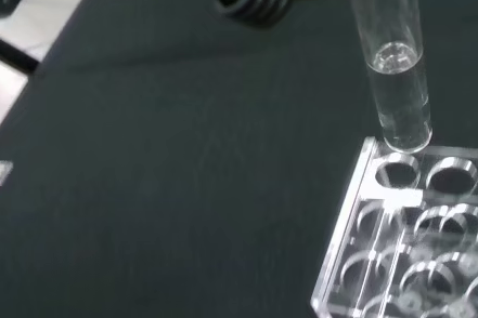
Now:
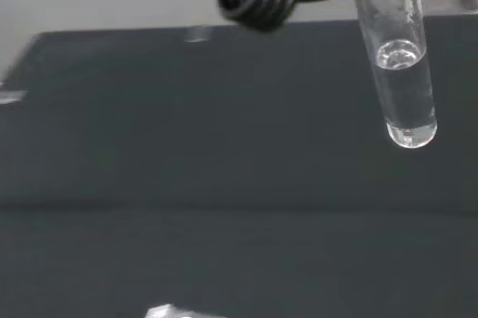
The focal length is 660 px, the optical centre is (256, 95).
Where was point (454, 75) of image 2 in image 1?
out of view
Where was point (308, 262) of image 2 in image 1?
out of view
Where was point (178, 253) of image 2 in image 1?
[359, 102]
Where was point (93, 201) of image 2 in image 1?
[240, 56]
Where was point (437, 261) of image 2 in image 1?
out of view
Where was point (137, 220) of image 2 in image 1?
[298, 70]
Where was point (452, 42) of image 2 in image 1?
out of view
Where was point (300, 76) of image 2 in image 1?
out of view
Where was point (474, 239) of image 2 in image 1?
out of view
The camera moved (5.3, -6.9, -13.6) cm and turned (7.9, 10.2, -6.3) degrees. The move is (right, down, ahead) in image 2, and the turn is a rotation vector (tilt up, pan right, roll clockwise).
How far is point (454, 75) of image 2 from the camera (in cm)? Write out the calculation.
In image 1: out of view, so can't triangulate
Depth ~ 71.9 cm
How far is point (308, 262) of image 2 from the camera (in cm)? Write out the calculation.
In image 1: out of view, so can't triangulate
Depth ~ 54.1 cm
